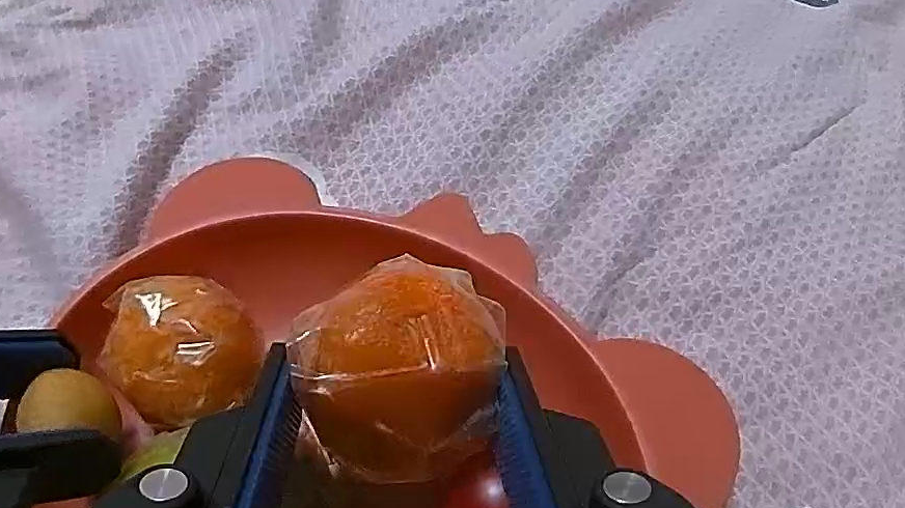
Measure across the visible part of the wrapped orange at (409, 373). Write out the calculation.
True span ≈ 3.8 cm
Opposite edges: (351, 282), (464, 459)
Apparent span = √((464 - 351)² + (459 - 282)²) = 210 px
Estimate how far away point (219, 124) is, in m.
0.20
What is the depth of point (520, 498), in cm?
8.8
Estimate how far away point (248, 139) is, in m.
0.19
